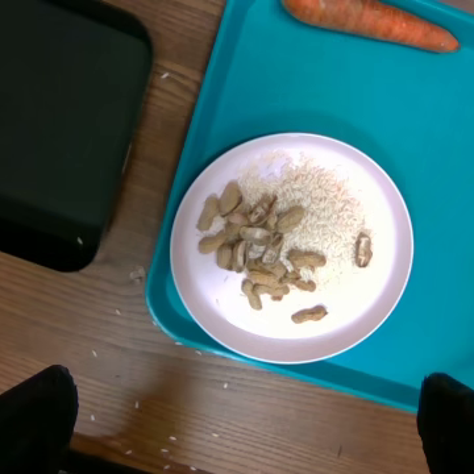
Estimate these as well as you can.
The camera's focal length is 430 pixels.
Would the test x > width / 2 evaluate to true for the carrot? Yes
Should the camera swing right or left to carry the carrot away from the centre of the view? Left
